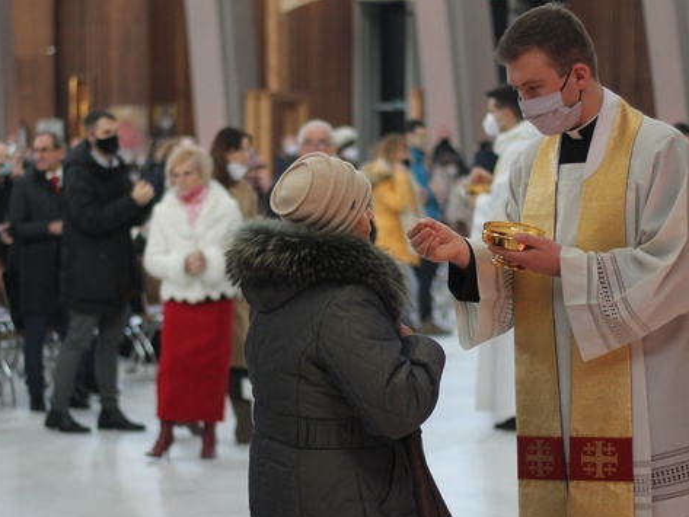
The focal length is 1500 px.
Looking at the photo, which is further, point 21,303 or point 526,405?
point 21,303

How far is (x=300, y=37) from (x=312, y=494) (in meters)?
18.4

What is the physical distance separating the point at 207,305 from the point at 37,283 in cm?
195

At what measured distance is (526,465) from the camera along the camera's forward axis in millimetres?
3529

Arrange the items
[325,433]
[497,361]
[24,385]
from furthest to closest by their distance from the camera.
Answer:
1. [24,385]
2. [497,361]
3. [325,433]

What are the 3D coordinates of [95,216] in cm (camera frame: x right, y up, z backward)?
(-138, 23, -825)

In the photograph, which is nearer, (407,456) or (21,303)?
(407,456)

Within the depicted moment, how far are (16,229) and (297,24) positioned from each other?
12571mm

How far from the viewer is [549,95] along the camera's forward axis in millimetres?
3380

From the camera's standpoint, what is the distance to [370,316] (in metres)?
3.21

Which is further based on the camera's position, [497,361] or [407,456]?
[497,361]

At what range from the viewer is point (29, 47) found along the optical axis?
22087mm

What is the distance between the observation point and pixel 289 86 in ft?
68.5

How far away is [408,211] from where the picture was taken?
1133 centimetres

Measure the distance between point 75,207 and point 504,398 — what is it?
2578 mm

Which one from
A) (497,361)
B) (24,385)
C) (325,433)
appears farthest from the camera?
(24,385)

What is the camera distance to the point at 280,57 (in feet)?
55.0

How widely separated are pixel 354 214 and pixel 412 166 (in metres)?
11.0

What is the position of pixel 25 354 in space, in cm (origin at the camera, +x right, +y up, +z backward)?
(-197, -59, -918)

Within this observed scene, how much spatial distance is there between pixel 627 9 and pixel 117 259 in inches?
496

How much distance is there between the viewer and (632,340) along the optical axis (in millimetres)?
3313

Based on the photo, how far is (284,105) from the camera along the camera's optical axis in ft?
50.9

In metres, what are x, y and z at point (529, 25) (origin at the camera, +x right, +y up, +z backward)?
(0.41, 0.52, -3.37)
